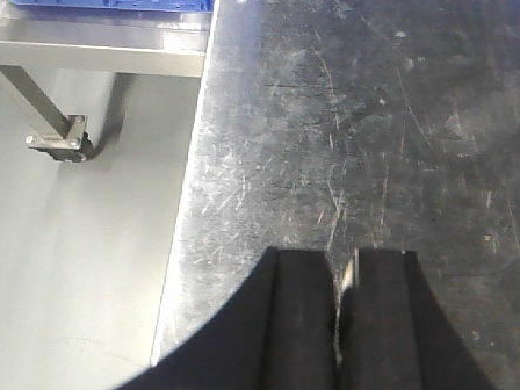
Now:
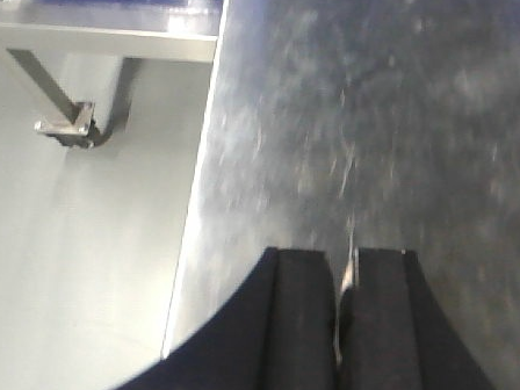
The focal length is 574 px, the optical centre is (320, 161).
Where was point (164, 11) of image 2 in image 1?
[155, 26]
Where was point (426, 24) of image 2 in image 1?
[418, 62]
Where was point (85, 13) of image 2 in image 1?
[75, 29]
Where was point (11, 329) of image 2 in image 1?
[2, 346]
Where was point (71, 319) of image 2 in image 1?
[63, 336]
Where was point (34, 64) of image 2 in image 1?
[24, 79]
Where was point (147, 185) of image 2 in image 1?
[141, 198]
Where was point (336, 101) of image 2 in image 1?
[323, 146]
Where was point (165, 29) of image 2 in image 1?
[157, 45]
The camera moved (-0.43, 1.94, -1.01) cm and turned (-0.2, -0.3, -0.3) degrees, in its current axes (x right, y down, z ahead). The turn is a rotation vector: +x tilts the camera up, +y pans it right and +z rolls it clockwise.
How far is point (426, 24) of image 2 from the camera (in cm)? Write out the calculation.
Same point in image 1: (418, 62)
Lens distortion: small
Corrected for the turn = (418, 62) rotated by (0.2, 0.3, 0.3) degrees = (422, 60)
Parallax in y = 60 − 24 = 36 px
Pixels from centre = 60 − 161 = -101 px
Depth = (focal length × move down − pixels from centre × move ahead) / parallax = (574 × 1.94 − (-101) × (-1.01)) / 36 = (1113.56 − 102.01) / 36 = 1011.55 / 36 = 28.1 cm
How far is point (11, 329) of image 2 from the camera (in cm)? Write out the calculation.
Same point in image 1: (2, 346)
Lens distortion: small
Corrected for the turn = (2, 346) rotated by (0.2, 0.3, 0.3) degrees = (5, 342)
Parallax in y = 342 − 329 = 13 px
Pixels from centre = 342 − 161 = 181 px
Depth = (focal length × move down − pixels from centre × move ahead) / parallax = (574 × 1.94 − 181 × (-1.01)) / 13 = (1113.56 − (-182.81)) / 13 = 1296.37 / 13 = 99.7 cm
